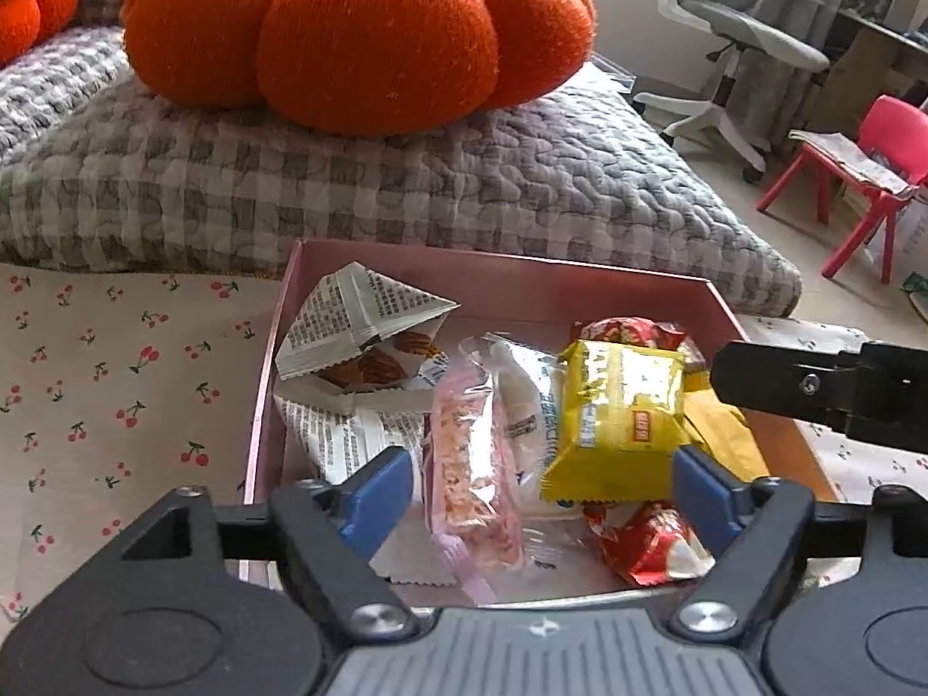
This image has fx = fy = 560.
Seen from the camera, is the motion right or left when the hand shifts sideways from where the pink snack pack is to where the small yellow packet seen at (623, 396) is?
Right
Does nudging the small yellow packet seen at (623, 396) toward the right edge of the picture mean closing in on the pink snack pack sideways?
No
